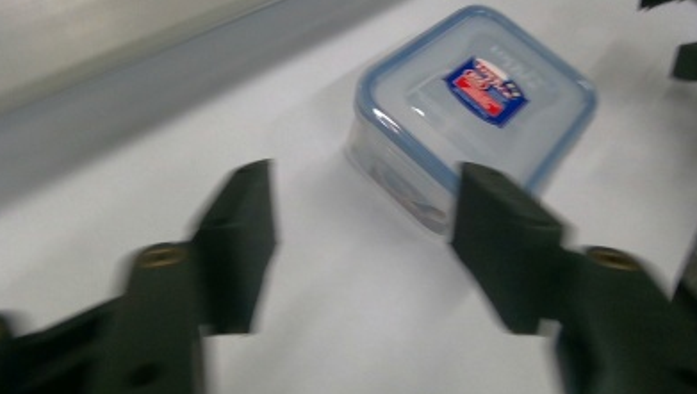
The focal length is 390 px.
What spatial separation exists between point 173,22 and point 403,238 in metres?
0.17

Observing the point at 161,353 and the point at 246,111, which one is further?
the point at 246,111

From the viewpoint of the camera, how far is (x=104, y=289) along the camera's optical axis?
153mm

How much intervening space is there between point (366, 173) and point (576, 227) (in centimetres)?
13.4

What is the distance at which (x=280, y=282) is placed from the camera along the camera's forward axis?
174mm

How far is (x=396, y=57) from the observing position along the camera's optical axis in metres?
0.19

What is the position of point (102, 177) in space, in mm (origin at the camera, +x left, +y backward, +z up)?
(113, -175, 9)

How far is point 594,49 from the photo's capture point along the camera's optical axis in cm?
33.5

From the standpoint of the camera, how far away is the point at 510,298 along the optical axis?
84 mm

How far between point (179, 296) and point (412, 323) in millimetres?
137

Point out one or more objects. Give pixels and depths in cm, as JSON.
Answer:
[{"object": "container", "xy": [473, 109], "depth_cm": 18.2}]

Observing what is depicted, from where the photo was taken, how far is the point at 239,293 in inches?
3.20

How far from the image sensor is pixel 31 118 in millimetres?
179

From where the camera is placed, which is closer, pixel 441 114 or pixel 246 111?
pixel 441 114

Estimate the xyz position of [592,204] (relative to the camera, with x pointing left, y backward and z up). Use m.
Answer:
(-0.155, -0.249, -0.005)

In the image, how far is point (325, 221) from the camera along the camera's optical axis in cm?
19.4

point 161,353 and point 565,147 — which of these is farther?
point 565,147

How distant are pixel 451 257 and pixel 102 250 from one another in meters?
0.16
